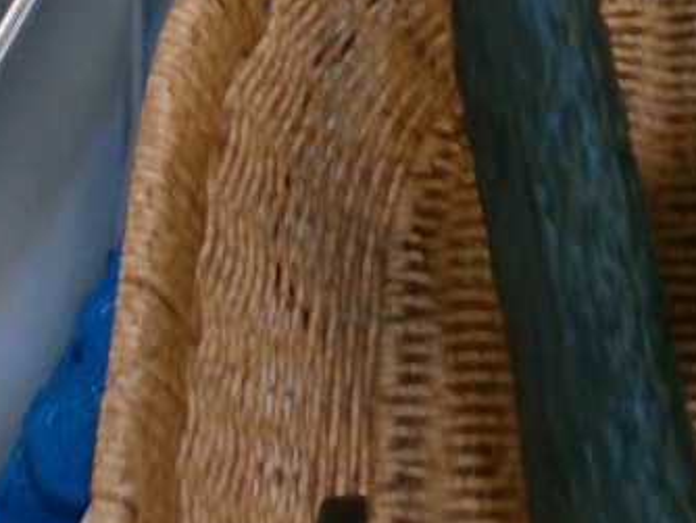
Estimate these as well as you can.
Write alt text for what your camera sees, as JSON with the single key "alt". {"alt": "Blurry close-up of a long dark green cucumber in a brown wicker basket, with something bright blue at the left."}
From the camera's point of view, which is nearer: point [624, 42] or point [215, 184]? point [215, 184]
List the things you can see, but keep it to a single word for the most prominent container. Basket
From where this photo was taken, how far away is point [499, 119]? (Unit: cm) 26.4 centimeters
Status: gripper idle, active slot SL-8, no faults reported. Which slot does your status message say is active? The active slot is SL-8.
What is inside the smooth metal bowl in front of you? It's a woven basket, not a metal bowl.
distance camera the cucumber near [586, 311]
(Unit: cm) 25.1 centimeters
